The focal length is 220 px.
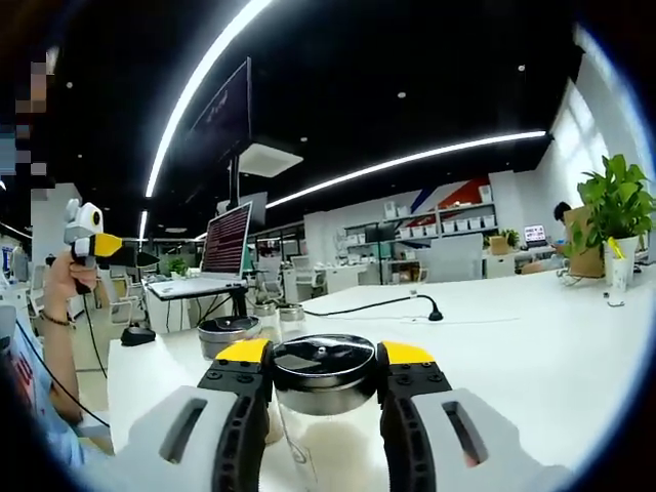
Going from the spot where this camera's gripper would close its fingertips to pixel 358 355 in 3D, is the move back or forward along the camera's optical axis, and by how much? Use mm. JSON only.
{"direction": "back", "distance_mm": 40}

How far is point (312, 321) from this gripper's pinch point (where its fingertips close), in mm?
461

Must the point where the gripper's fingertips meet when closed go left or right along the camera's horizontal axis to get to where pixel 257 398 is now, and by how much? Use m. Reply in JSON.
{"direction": "left", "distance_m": 0.035}

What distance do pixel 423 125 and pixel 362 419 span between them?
353.7 cm

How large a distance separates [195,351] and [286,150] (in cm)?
317.2

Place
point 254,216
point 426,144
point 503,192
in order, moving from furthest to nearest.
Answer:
point 503,192 → point 426,144 → point 254,216

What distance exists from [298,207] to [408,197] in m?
2.94

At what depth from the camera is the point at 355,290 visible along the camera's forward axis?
3.528 ft

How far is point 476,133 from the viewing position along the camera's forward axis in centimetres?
270.7

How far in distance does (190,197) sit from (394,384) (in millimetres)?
979

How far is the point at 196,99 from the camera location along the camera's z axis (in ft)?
5.40

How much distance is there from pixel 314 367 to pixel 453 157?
5.01 metres

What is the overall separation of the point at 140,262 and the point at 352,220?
5513mm

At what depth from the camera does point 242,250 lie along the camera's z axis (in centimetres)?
58.6

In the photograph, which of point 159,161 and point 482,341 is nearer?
point 482,341

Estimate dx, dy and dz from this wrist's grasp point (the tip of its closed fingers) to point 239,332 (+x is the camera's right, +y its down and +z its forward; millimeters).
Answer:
(-75, 9, 11)

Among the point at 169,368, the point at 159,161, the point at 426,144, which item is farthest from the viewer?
the point at 426,144

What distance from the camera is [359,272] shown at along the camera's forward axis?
3.88 metres

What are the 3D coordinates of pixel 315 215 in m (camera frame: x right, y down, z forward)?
(-0.295, -0.781, 5.704)

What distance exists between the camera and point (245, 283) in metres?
0.58

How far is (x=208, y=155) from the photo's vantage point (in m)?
0.64

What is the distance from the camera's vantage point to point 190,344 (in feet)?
1.19

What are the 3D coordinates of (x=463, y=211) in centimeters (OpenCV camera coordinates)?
(320.9, -78.0, 425.1)

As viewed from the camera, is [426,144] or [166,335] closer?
[166,335]

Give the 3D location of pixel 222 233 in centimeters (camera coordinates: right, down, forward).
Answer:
(-36.7, -4.2, 70.5)

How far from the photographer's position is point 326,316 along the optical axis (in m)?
0.61

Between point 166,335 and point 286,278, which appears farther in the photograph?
point 286,278
